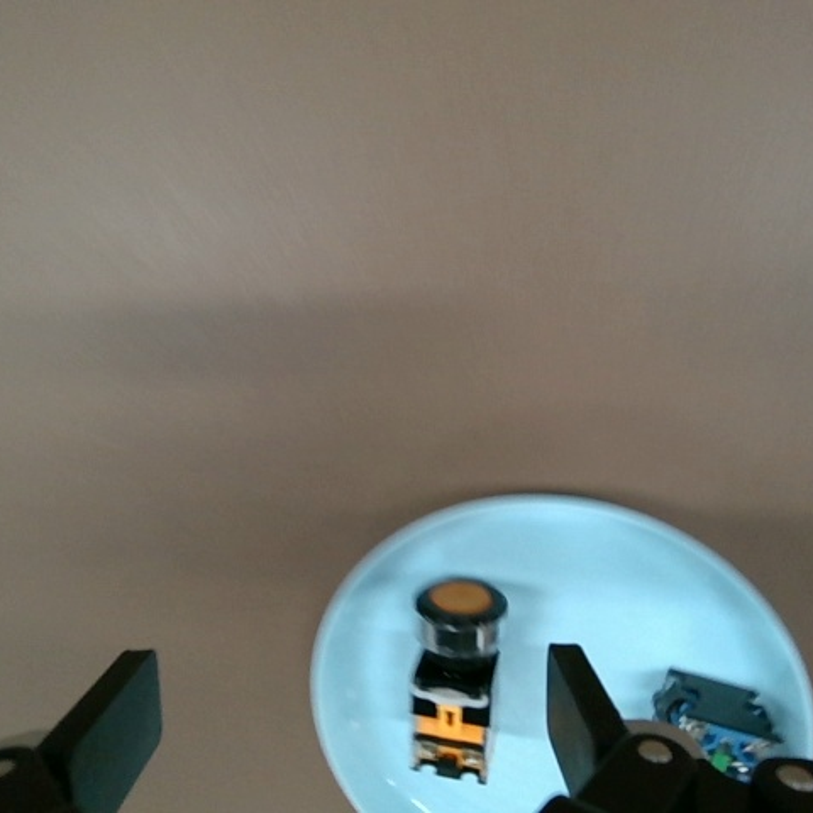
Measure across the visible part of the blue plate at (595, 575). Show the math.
True size: about 17.3 cm
Opposite edges: (311, 693), (767, 606)
Size in pixels = sqrt((767 - 311)^2 + (693 - 606)^2) = 464 px
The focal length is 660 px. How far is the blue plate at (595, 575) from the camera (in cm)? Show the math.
Distance from the camera = focal length * true size / size in pixels = 660 * 17.3 / 464 = 24.6 cm
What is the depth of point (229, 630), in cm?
29.0
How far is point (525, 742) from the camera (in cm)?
26.6
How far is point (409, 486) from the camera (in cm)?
25.5
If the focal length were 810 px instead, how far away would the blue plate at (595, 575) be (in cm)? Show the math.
Distance from the camera = focal length * true size / size in pixels = 810 * 17.3 / 464 = 30.2 cm
